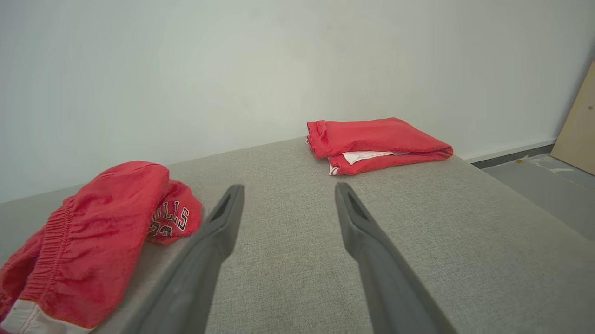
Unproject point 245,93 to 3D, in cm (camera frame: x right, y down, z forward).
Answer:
(-13.7, -23.3, 58.1)

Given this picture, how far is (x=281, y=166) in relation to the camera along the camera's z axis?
0.381m

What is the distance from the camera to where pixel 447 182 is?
0.995ft

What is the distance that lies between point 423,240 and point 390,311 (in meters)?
0.204

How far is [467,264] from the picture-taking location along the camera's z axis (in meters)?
0.202

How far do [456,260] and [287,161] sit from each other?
0.895ft

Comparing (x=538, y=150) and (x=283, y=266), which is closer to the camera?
(x=283, y=266)

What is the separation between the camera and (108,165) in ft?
1.988

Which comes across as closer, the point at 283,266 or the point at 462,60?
the point at 283,266

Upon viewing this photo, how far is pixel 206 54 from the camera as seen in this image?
52.4 centimetres

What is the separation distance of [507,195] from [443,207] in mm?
89

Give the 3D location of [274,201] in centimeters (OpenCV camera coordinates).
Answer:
(-3.3, 2.3, 30.4)

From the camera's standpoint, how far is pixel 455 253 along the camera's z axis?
0.701 feet

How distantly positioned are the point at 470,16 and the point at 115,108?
942 mm

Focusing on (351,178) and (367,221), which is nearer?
(367,221)

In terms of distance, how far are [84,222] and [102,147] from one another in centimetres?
52.2

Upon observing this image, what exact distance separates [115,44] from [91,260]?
52.7 cm

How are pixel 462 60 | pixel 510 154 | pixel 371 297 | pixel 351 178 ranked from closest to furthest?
pixel 371 297 < pixel 351 178 < pixel 462 60 < pixel 510 154

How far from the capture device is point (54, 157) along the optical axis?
1.885 feet

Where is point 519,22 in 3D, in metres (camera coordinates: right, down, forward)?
(0.619, -0.454, 0.591)

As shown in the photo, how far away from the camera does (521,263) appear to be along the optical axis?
19.5cm

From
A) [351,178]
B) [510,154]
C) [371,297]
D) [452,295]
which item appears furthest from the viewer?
[510,154]

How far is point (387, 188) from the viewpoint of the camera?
304mm
